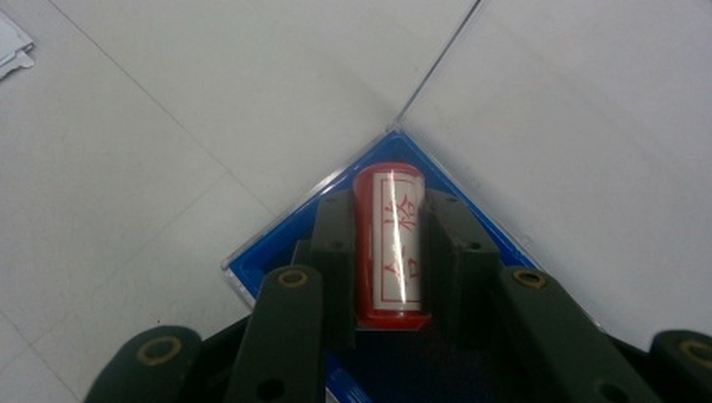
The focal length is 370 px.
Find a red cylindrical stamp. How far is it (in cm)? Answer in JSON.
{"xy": [388, 183], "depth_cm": 10.2}
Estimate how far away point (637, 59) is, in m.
0.19
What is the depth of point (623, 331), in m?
0.15
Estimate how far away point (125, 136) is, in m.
0.15
